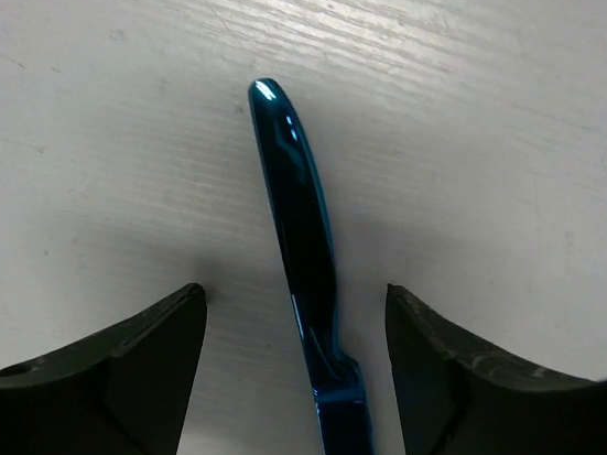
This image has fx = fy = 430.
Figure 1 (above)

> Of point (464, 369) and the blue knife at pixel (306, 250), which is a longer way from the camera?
blue knife at pixel (306, 250)
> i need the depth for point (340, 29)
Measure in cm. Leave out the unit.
12
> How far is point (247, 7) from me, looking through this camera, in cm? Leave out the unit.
12
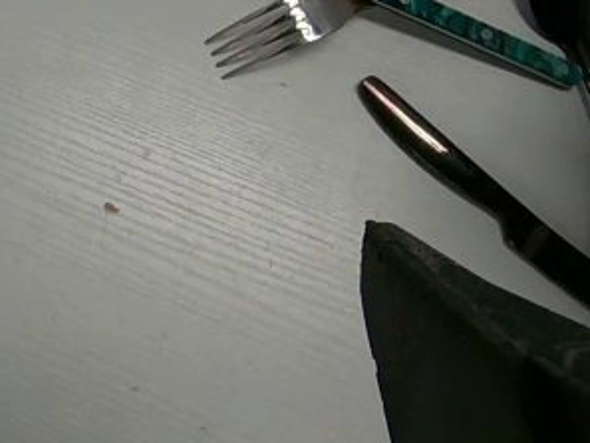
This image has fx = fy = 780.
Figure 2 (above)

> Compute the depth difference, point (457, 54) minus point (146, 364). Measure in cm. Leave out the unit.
6
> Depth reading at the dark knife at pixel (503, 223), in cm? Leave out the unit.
40
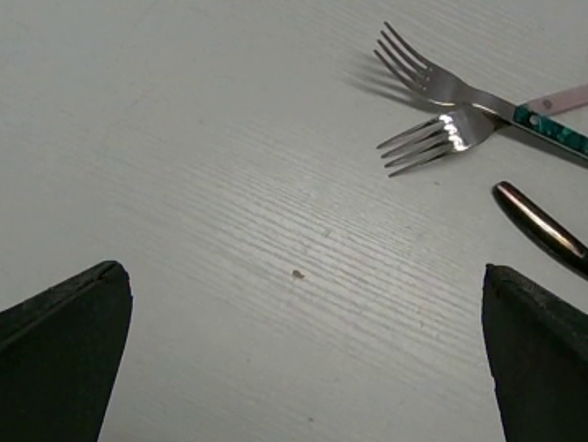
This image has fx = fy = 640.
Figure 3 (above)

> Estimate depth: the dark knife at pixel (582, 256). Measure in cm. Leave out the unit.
38
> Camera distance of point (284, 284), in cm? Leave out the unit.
36
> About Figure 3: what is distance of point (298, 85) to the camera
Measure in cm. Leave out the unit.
39
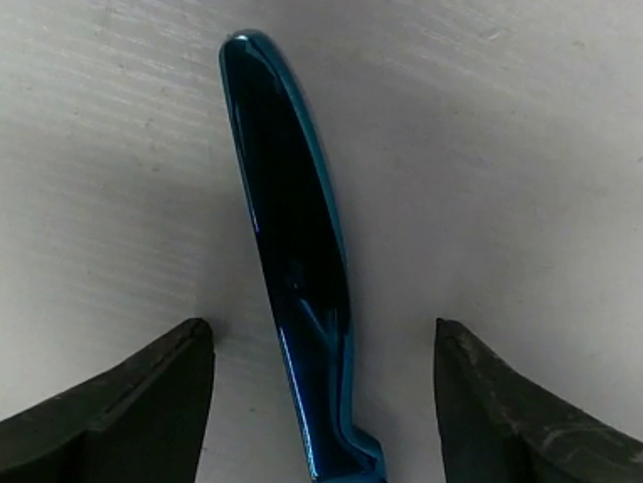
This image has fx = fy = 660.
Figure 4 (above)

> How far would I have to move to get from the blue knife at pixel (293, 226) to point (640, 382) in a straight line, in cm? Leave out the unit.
9
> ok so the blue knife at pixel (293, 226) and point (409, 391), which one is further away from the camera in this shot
point (409, 391)
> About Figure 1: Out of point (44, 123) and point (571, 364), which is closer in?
point (44, 123)
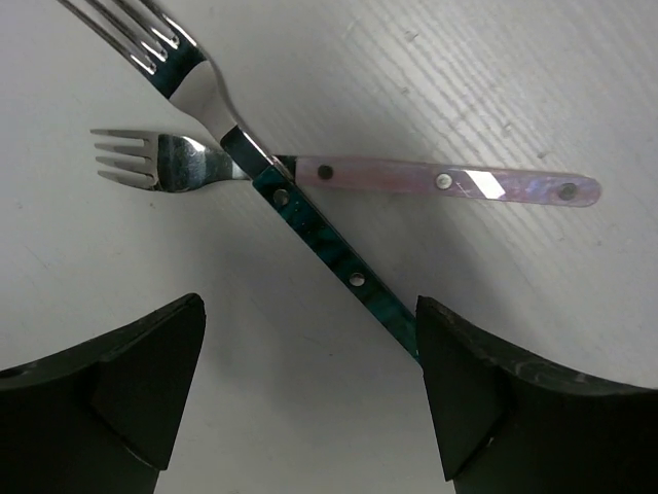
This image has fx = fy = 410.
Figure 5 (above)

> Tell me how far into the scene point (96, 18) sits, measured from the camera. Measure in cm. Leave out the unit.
17
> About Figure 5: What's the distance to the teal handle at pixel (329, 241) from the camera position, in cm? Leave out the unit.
17
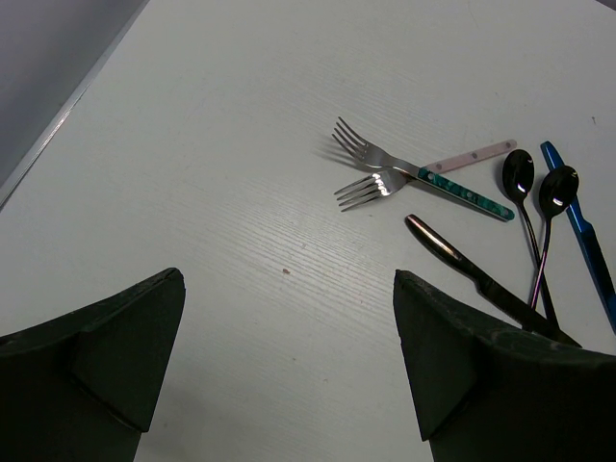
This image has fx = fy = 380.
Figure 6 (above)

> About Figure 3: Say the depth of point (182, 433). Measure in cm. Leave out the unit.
34
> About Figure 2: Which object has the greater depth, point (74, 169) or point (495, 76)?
point (495, 76)
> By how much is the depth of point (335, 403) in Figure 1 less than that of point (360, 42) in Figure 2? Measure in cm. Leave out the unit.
23
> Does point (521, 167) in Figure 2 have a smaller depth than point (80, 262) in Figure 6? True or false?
false
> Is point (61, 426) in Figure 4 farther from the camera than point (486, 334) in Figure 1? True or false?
false
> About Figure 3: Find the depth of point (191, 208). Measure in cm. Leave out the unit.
36
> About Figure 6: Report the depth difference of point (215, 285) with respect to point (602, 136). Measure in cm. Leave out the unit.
-9
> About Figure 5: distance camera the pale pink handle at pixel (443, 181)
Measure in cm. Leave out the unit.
16
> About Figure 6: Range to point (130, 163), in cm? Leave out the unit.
35
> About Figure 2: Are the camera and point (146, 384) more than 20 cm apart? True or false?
true
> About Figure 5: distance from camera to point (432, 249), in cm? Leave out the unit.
17
